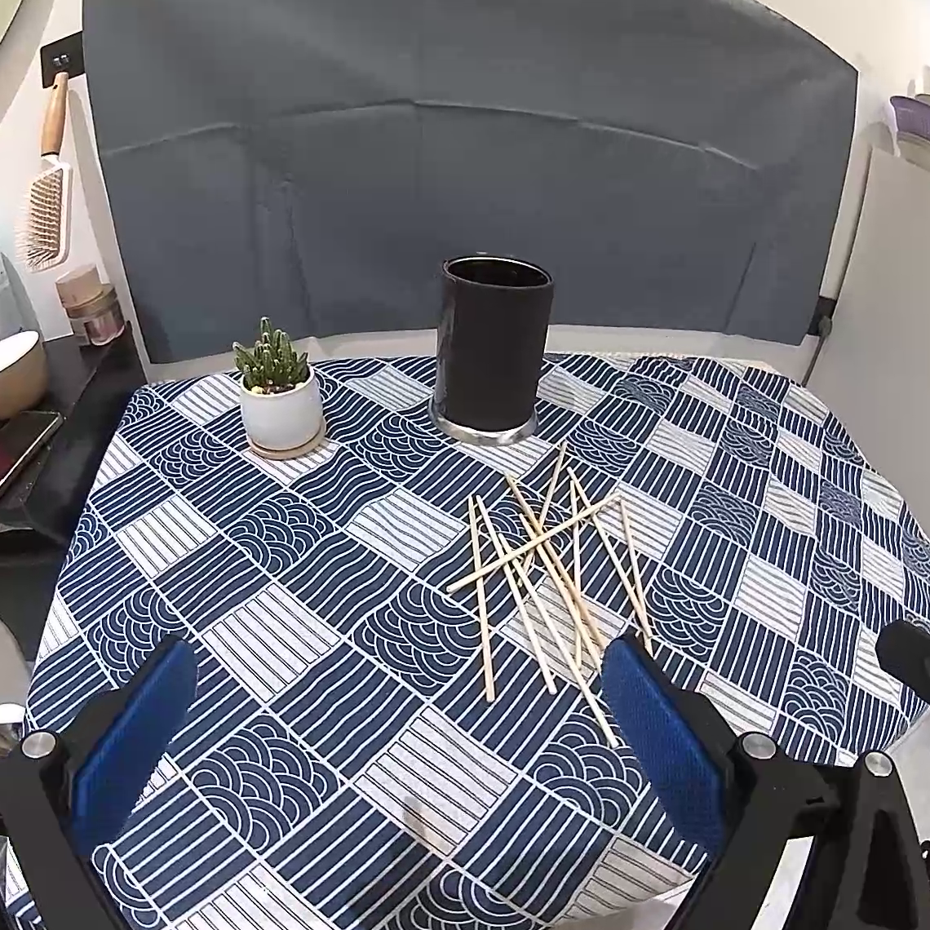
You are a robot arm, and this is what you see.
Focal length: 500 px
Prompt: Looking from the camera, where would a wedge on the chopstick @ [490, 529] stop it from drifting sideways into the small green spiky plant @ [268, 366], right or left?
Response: left

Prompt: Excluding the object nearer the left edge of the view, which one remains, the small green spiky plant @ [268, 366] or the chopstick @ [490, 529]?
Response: the chopstick

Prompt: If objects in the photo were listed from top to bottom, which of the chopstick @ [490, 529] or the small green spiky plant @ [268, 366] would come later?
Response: the chopstick

